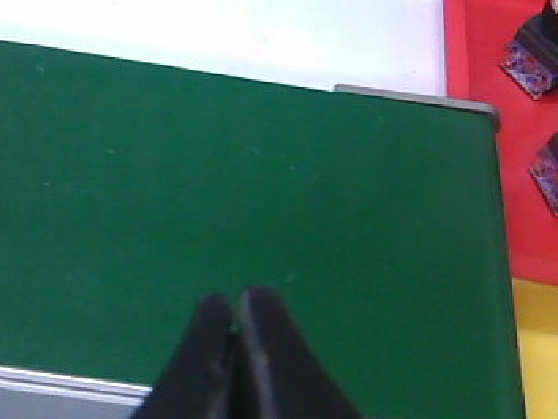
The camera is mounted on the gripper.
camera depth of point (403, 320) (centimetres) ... 30.9
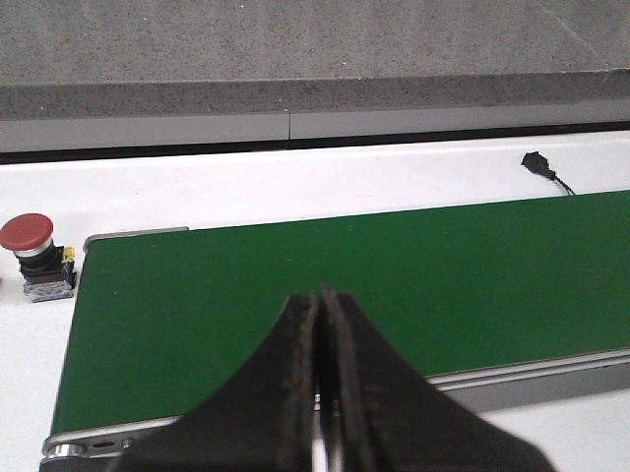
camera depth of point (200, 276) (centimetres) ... 35.9
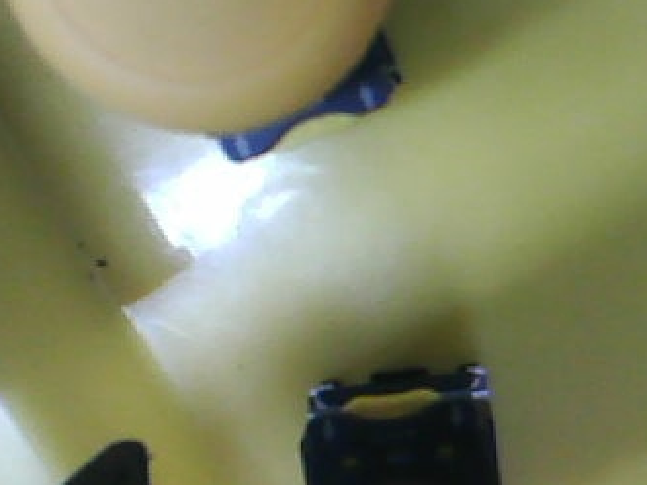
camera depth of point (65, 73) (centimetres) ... 10.2
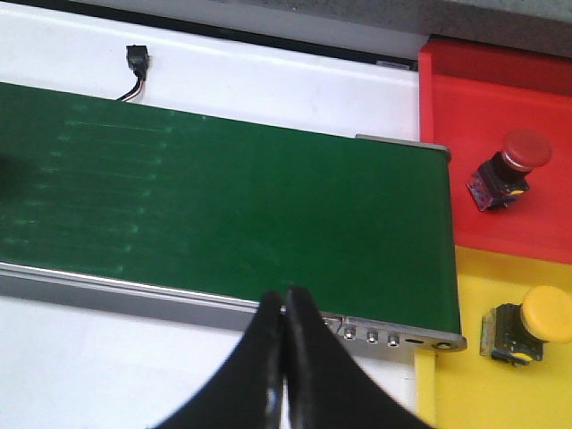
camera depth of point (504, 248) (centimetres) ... 35.9
